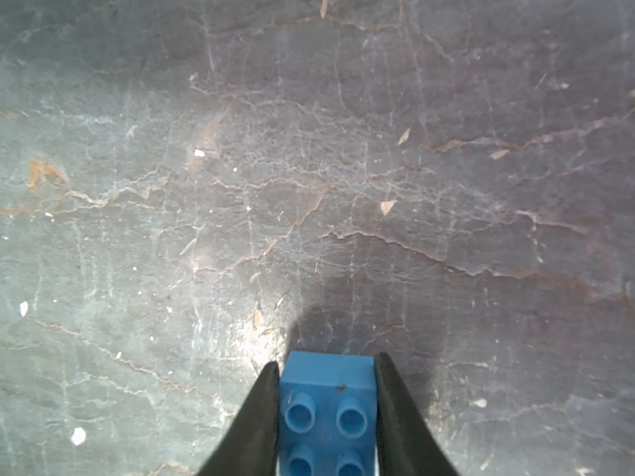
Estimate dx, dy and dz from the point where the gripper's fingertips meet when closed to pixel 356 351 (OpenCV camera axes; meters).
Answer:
(0.013, -0.007, 0.010)

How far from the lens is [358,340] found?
10.6 centimetres

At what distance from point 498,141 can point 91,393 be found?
0.198 meters

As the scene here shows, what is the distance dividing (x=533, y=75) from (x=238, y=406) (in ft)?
0.541

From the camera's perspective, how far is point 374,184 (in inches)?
3.99

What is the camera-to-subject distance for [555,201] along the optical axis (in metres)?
0.093

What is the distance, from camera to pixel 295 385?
8.8 centimetres

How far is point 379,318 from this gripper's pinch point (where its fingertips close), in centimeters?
3.0

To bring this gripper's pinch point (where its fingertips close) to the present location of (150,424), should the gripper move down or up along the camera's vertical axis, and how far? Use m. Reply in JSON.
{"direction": "down", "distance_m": 0.029}

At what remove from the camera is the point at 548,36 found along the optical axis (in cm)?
9.0

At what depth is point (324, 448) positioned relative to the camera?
88mm

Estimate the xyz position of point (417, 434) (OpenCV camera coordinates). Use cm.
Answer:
(2.5, 4.5, 6.6)

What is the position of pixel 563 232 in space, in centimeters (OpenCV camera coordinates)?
(8.8, -0.2, 9.3)

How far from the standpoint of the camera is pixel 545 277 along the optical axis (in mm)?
95

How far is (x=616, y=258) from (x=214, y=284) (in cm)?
15.1

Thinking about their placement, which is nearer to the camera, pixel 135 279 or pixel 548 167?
pixel 548 167

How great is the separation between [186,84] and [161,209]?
5.0 centimetres

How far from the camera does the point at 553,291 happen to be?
9.5 centimetres

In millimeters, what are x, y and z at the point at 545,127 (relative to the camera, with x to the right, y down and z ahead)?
(81, -36, 92)

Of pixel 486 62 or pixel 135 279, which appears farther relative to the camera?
pixel 135 279

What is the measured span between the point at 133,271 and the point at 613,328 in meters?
0.188

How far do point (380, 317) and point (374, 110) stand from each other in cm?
7.4

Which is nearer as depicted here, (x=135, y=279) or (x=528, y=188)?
(x=528, y=188)

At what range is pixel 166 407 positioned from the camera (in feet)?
0.395

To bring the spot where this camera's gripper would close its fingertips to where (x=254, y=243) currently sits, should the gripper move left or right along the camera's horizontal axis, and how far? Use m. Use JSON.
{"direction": "left", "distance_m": 0.029}
